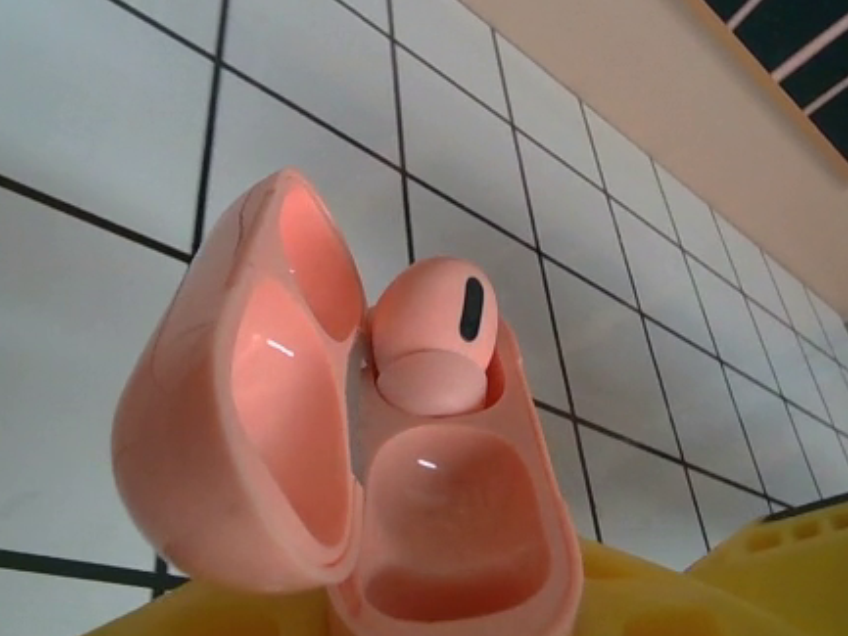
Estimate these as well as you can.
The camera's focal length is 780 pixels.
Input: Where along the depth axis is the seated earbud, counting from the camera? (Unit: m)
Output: 0.086
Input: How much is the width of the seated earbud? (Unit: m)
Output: 0.015
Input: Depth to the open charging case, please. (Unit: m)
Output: 0.072
